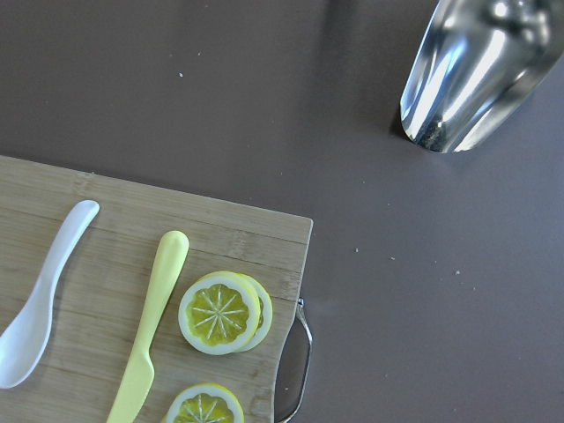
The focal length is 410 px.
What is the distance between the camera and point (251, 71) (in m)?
0.340

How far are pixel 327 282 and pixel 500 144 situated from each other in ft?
0.583

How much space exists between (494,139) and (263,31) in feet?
0.685

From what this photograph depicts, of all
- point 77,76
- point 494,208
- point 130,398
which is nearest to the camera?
point 130,398

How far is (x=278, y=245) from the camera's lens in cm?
31.3

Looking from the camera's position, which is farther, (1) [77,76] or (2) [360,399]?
(1) [77,76]

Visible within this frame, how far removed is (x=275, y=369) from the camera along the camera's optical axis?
307 mm

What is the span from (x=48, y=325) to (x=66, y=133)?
156mm

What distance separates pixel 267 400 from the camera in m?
0.306

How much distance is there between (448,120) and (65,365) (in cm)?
34.8

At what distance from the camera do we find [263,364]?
1.007 ft

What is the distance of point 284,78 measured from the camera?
0.338 metres

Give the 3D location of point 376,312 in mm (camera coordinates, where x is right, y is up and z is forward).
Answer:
(74, -81, 322)

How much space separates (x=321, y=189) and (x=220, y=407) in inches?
7.16

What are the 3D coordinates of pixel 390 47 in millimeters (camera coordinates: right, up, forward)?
(89, 135, 336)

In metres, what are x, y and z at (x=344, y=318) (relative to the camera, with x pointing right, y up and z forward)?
(0.048, -0.086, 0.322)

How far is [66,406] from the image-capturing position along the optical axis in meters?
0.307

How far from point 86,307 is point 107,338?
2.9cm

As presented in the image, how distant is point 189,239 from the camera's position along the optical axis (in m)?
0.315

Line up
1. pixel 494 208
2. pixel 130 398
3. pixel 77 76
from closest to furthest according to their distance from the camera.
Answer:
pixel 130 398 → pixel 494 208 → pixel 77 76

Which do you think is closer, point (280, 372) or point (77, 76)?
point (280, 372)

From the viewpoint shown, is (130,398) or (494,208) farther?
(494,208)

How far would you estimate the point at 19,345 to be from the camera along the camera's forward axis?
0.305 metres
